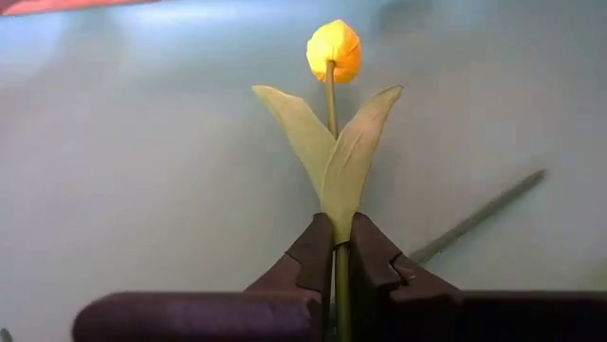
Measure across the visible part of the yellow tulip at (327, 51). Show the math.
Physical size ≈ 2.9 cm
Edge pixels: (307, 51), (360, 51)
Apparent size = 360 − 307 = 53 px
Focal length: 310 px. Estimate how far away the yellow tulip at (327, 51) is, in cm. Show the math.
Distance from the camera = focal length × physical size / apparent size = 310 × 2.9 / 53 = 17.0 cm
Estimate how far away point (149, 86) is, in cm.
24.5
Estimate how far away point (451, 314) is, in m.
0.036
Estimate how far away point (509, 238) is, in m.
0.128
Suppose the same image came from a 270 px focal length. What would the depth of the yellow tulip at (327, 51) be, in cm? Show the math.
Distance from the camera = focal length × physical size / apparent size = 270 × 2.9 / 53 = 14.8 cm
